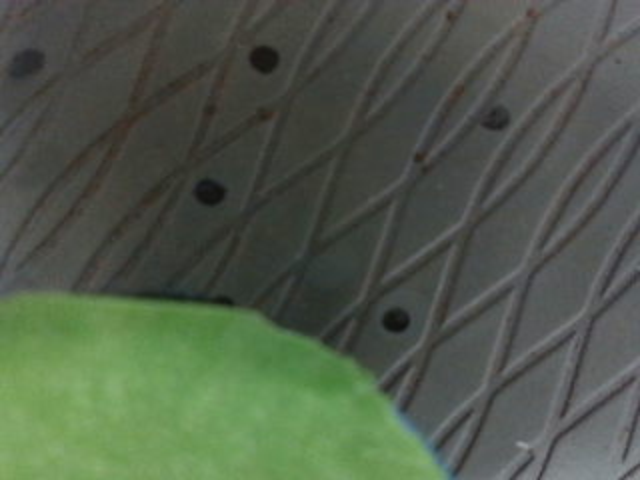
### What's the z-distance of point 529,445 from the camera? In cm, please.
8.2

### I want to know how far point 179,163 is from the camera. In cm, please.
8.2

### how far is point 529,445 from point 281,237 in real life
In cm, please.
4.3

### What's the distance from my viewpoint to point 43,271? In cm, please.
8.1

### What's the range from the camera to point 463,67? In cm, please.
8.3

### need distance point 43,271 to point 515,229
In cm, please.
6.3

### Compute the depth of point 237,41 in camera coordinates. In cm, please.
8.2

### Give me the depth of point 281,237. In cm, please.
8.2

